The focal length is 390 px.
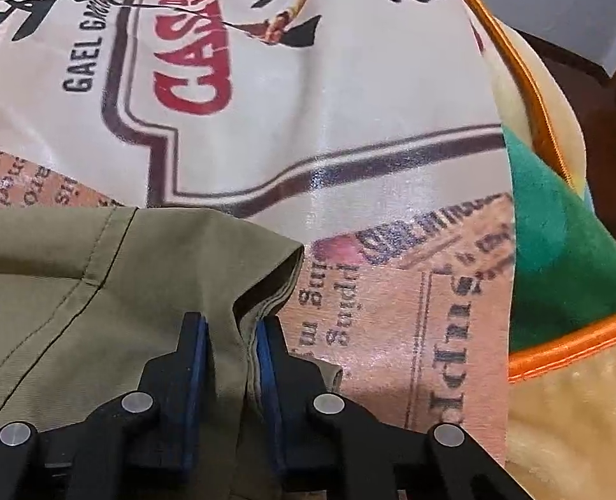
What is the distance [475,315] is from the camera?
0.117m

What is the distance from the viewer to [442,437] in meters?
0.073

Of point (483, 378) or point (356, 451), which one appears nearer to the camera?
point (356, 451)

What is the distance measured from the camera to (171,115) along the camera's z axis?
14.9 cm

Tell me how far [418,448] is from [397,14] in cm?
17.6

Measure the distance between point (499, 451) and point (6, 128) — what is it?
205 mm

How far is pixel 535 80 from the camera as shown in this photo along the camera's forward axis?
0.541 feet

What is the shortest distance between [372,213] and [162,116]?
0.304ft

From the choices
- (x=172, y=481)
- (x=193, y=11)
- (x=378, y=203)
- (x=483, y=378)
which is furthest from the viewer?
(x=193, y=11)

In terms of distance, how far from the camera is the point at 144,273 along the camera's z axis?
105 mm

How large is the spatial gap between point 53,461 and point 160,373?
0.034 metres

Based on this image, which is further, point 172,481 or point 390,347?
point 390,347

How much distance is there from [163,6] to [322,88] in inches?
4.66

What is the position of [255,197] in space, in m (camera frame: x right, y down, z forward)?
(-0.019, -0.019, 0.141)

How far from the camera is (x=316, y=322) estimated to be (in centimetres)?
12.2

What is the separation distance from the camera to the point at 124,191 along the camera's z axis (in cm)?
12.8

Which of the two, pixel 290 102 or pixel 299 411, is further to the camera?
pixel 290 102

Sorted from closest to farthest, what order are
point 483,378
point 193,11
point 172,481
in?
point 172,481, point 483,378, point 193,11

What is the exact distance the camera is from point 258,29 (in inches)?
7.06

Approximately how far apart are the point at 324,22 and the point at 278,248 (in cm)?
11.2

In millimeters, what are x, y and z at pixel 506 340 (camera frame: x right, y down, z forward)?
(65, 29, 112)

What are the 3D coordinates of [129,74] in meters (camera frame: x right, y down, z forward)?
(-0.075, -0.077, 0.146)

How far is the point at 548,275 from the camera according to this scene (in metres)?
0.125
